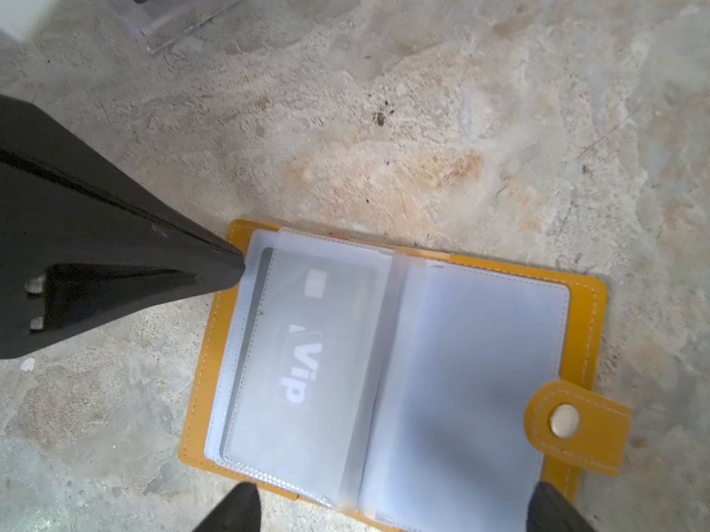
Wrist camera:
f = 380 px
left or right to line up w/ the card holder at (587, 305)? right
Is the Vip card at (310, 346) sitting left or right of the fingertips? left
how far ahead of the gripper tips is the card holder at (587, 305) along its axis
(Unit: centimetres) about 5.8 centimetres
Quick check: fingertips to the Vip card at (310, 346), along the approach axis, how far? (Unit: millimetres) about 68 millimetres
